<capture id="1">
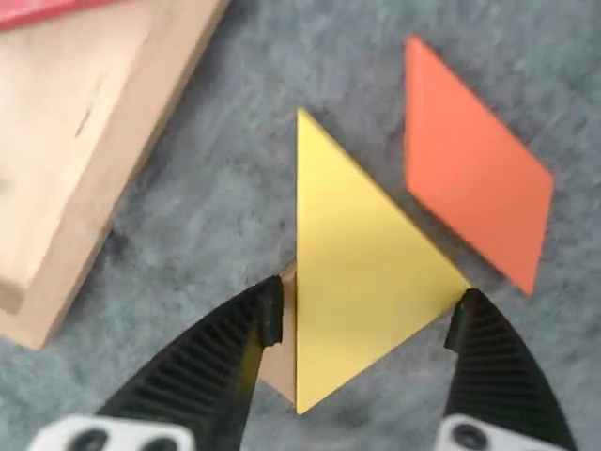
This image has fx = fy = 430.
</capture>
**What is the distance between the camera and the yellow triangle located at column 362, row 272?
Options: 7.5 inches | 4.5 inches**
4.5 inches

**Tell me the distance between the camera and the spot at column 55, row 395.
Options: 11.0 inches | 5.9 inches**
5.9 inches

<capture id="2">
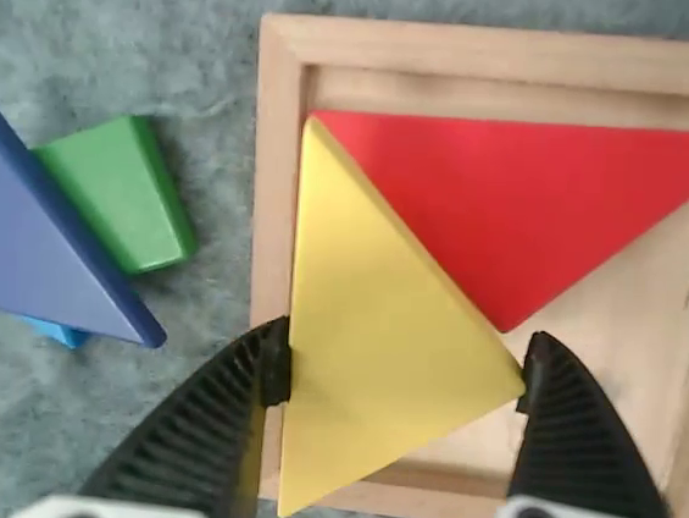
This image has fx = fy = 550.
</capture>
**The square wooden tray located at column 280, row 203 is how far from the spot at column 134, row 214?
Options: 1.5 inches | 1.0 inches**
1.5 inches

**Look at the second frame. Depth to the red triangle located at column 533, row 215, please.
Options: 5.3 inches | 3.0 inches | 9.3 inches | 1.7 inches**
5.3 inches

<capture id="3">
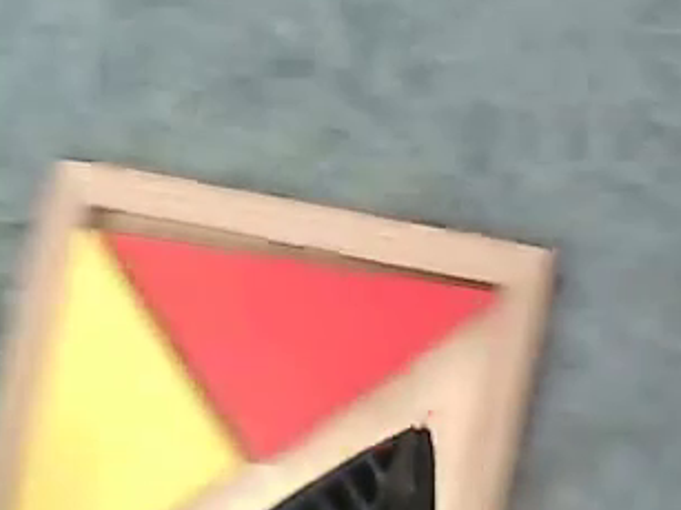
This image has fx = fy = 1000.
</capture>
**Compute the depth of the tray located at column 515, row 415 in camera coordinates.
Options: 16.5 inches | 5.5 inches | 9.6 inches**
9.6 inches

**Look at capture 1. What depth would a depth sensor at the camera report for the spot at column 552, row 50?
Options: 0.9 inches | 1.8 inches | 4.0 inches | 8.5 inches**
4.0 inches

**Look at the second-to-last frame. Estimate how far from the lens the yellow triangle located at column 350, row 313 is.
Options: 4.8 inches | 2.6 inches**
4.8 inches

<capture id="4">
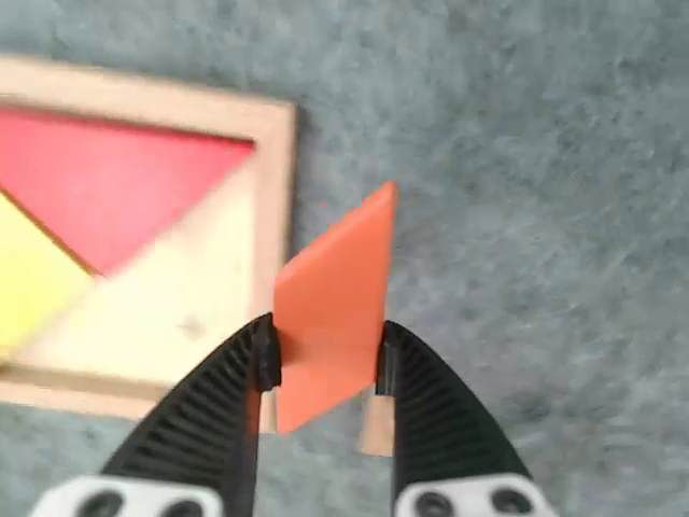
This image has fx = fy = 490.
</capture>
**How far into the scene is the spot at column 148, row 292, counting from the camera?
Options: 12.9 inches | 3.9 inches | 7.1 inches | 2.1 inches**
7.1 inches

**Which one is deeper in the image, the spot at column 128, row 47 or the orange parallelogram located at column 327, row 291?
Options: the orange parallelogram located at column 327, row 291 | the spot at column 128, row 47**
the spot at column 128, row 47

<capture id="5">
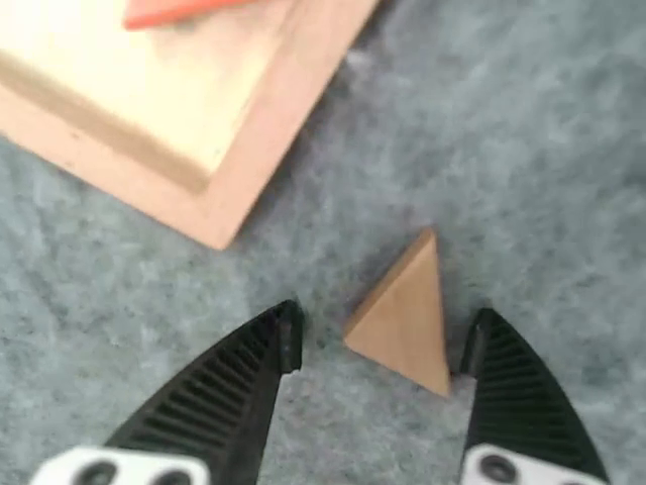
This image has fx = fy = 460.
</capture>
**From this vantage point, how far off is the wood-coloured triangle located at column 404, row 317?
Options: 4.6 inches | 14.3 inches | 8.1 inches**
4.6 inches

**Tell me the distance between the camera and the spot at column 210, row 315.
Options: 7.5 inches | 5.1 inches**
5.1 inches

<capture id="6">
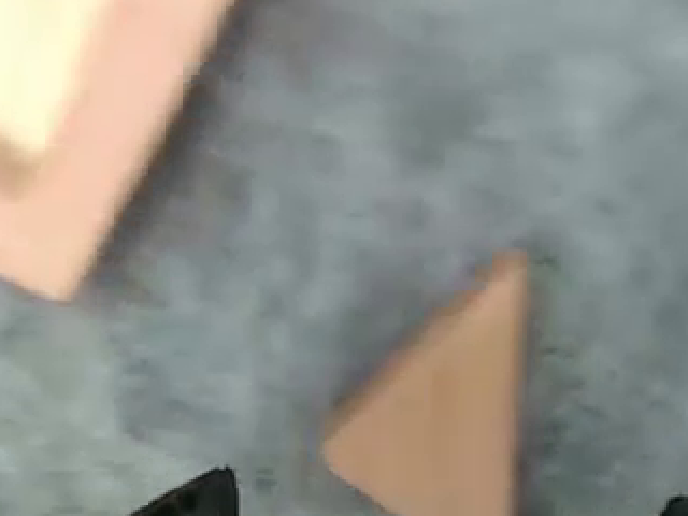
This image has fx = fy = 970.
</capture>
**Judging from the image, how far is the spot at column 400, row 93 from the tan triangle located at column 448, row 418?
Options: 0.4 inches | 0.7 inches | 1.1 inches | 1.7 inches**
1.7 inches

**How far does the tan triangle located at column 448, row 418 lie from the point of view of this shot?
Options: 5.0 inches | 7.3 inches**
5.0 inches

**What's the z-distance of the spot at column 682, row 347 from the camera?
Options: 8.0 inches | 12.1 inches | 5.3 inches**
5.3 inches

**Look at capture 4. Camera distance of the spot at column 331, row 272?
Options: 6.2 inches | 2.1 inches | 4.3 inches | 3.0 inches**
4.3 inches

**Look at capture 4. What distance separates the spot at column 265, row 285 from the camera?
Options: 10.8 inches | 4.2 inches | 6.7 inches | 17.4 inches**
6.7 inches

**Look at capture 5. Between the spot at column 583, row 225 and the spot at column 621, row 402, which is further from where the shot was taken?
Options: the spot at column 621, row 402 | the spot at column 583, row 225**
the spot at column 621, row 402

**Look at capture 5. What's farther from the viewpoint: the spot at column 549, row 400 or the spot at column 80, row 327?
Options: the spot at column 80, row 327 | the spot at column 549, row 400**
the spot at column 80, row 327

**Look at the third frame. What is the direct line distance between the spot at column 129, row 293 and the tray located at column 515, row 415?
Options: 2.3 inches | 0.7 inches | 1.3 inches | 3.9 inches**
3.9 inches

